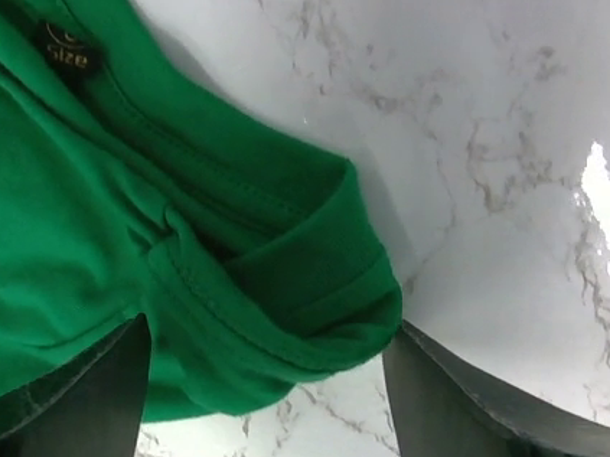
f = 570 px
Is the point at (401, 240) at less than 0.07 m from the camera? No.
Which of the point at (38, 270) or the point at (62, 10) is the shorter distance from the camera? Answer in a sentence. The point at (62, 10) is in front.
Would you say the point at (152, 78) sits under 0.27 m away from the camera? Yes.
How far into the scene is the point at (522, 351), counting from the camera? Report lengths in metres. Tell me briefly. Depth: 0.144 m.
Camera-to-point at (501, 167) range? Report lengths in metres. Answer in a sentence. It's 0.129 m away.
